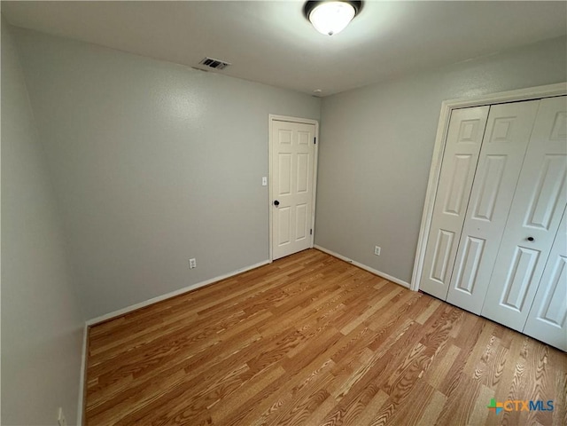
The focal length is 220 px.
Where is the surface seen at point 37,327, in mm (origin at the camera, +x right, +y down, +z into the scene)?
(-1149, 536, 1019)

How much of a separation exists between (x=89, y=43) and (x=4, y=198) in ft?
4.86

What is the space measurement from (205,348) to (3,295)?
1378 mm

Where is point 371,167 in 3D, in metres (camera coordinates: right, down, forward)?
(1.12, -0.58, 2.78)

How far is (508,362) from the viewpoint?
1.71 meters

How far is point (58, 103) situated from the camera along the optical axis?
1640 millimetres

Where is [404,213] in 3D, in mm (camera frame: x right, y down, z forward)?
(1423, 5, 2564)

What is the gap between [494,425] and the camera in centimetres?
132

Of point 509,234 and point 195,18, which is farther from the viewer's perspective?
point 509,234

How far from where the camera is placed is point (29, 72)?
153cm

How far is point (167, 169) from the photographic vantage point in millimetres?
2180

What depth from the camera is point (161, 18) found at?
138 centimetres

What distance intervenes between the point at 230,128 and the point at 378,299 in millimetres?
2559

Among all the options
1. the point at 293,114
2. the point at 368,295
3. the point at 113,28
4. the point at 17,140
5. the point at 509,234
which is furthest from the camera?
the point at 293,114

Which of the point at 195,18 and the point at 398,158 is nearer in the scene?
the point at 195,18

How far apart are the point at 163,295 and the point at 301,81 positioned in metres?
2.88

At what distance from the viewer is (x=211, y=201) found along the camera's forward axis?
8.29 feet

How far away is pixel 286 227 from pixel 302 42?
7.52 ft

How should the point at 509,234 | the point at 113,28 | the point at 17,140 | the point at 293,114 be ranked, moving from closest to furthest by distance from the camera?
the point at 17,140 → the point at 113,28 → the point at 509,234 → the point at 293,114

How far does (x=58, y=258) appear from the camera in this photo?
1.56 meters

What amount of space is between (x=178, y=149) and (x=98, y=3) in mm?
1104

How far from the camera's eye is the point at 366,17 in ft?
4.44

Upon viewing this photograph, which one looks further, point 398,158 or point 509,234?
point 398,158
